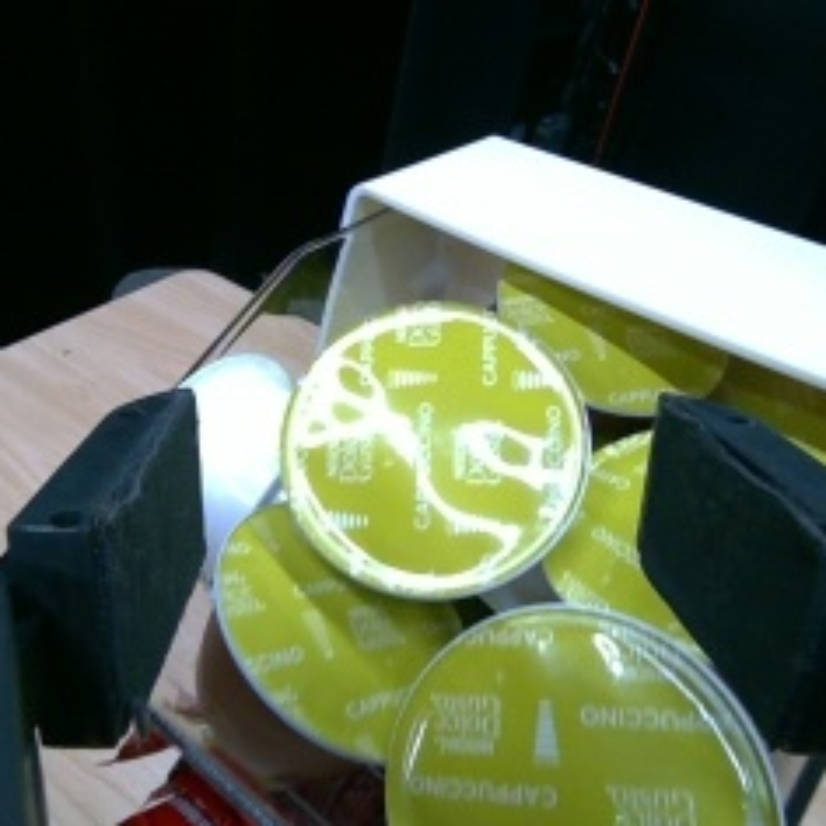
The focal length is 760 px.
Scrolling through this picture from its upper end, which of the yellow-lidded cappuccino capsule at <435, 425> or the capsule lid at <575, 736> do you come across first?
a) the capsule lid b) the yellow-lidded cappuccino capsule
b
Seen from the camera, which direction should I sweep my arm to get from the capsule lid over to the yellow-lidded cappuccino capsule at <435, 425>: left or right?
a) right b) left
b
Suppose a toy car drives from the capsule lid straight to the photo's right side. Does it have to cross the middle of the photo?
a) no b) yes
a
